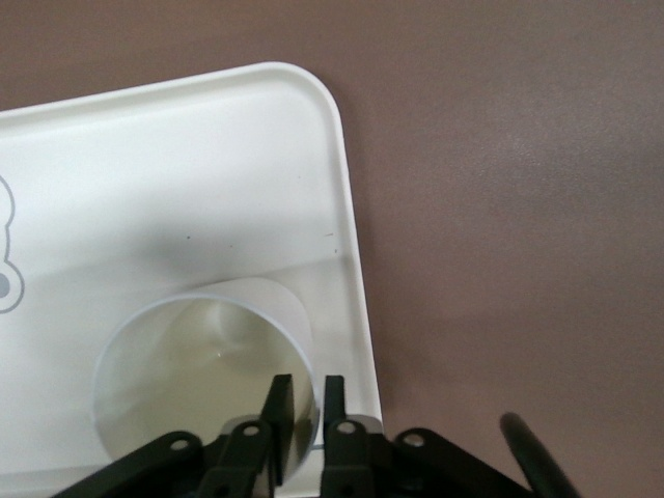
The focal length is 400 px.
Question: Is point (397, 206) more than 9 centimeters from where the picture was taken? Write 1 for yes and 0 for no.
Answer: 1

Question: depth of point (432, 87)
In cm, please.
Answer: That's 19.7 centimeters.

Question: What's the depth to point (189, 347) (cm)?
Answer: The depth is 18.9 centimeters.

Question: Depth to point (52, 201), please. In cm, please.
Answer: The depth is 21.5 centimeters.

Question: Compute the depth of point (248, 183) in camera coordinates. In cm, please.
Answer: 20.5 centimeters, roughly.

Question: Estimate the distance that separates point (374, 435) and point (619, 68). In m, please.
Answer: Around 0.200 meters.

